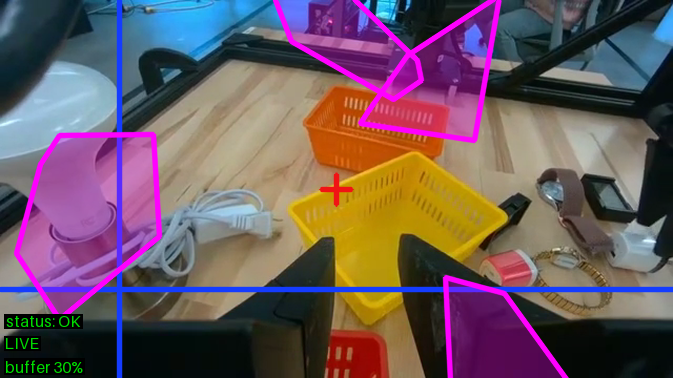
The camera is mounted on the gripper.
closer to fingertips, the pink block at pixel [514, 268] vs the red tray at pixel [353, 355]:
The red tray
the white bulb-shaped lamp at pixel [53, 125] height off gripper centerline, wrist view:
0.03 m up
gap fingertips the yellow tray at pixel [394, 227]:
0.24 m
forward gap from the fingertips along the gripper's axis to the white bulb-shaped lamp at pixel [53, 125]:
0.06 m
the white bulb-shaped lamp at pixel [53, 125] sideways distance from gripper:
0.15 m left
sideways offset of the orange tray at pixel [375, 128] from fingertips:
0.04 m right
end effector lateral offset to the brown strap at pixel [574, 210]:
0.24 m right
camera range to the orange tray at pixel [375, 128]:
0.46 m
